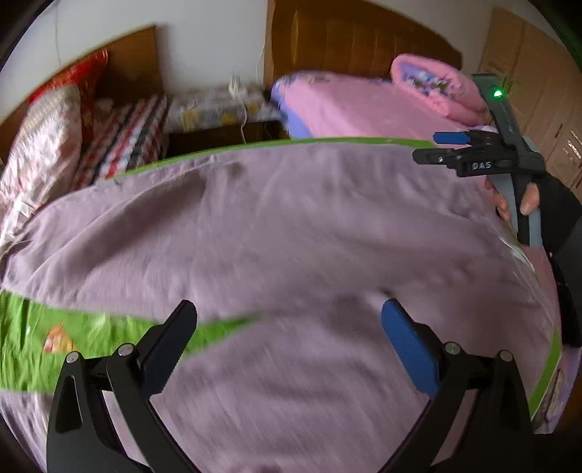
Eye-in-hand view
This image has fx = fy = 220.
Question: which is deeper the surface at x=305, y=231 or the pink pillow at x=437, y=87
Answer: the pink pillow at x=437, y=87

Question: In this photo, does the surface at x=106, y=229 lie less than 7 centimeters from the point the shot was taken from? (Y/N)
Answer: N

Question: Identify whichever of the surface at x=357, y=160 and the surface at x=277, y=371 lies farther from the camera.
Answer: the surface at x=357, y=160

Question: Which is nearer in depth, the surface at x=199, y=290 or the surface at x=396, y=161?
Answer: the surface at x=199, y=290

Question: What's the depth to the surface at x=377, y=195 in centimeters?
Answer: 27.5 centimeters

Question: How far is the pink pillow at x=437, y=87 to the surface at x=357, y=160 in centimeters?
Answer: 116.6 centimeters

